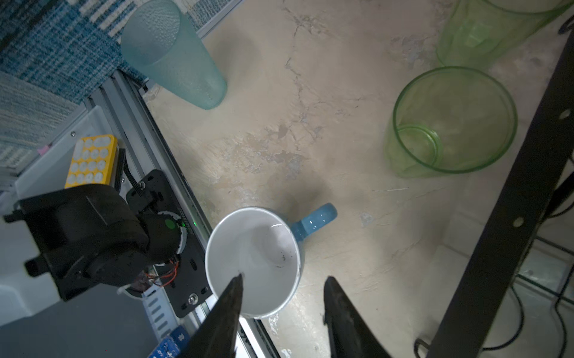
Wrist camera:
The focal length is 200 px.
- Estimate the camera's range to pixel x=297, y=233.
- 17.0 centimetres
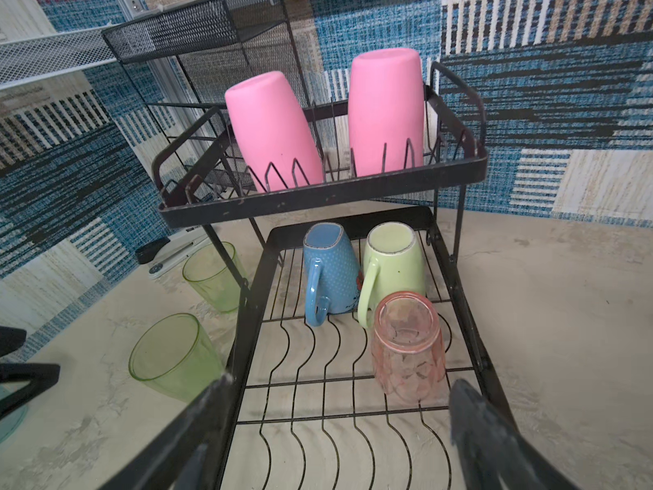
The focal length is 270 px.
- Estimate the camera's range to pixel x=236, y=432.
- 32.9 centimetres
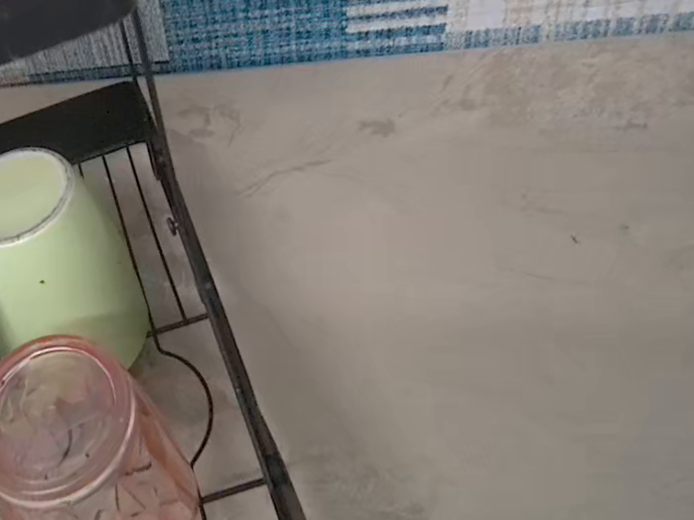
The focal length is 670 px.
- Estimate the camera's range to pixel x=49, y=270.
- 27.1 centimetres
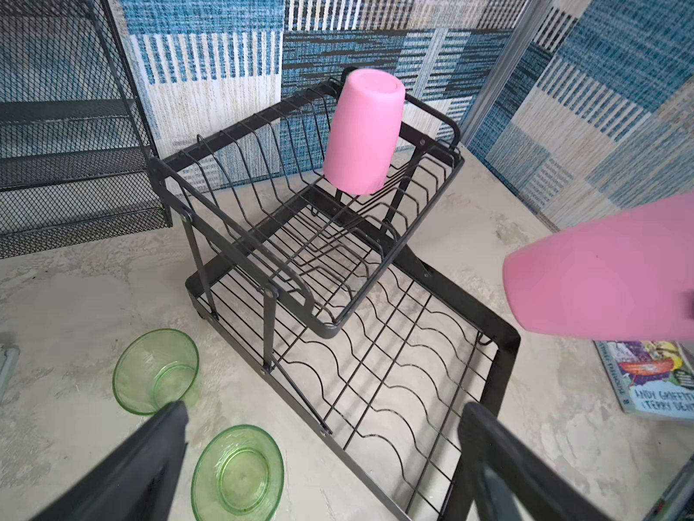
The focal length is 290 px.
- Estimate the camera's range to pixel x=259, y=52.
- 44.1 centimetres
